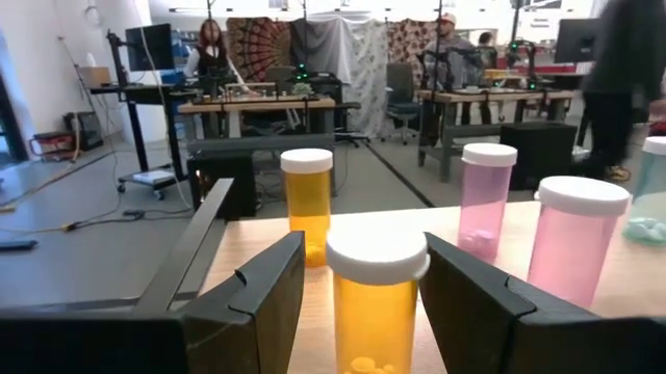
Operator: Measuring each object's horizontal distance from the right edge of the image, which is farther, the pink bottle at column 584, row 203 or the orange medicine bottle at column 306, row 164?
Robot: the orange medicine bottle
Operator: In Hebrew reading order, which of the orange medicine bottle at column 306, row 164 or the pink bottle at column 584, row 203 would be read last?
Robot: the orange medicine bottle
